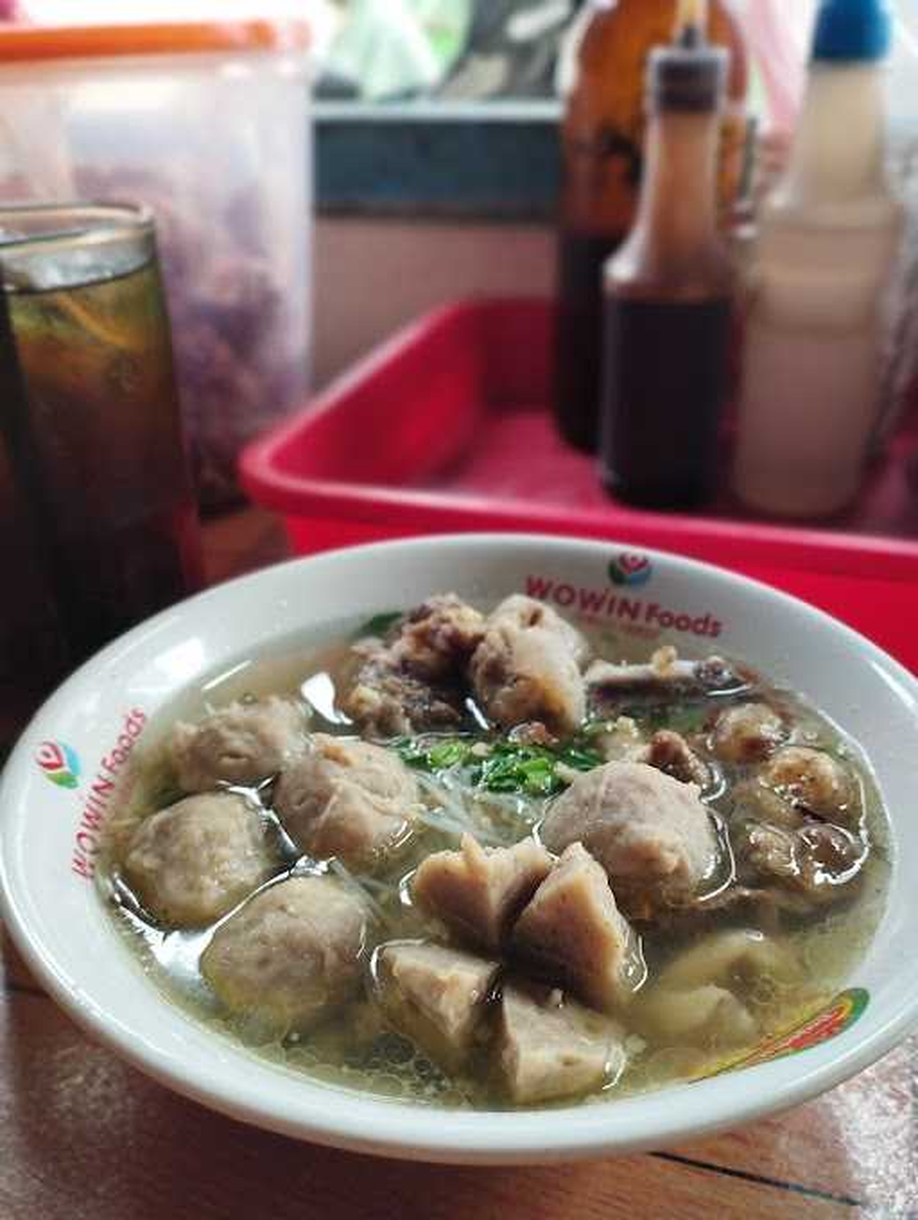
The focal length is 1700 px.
- How far into the scene is the meatball at 637,831, counting from the camera?
- 338 mm
- distance camera the piece of beef at 529,668
- 389 mm
- depth of point 364,869
- 356 mm
- Please determine whether point 802,953 is closer to the camera than point 565,689. (yes/no)
- yes
- Point 302,815 — depth?
- 362 mm
- How far apart, point to point, are point 565,689 and the piece of beef at 529,668?
- 10 mm
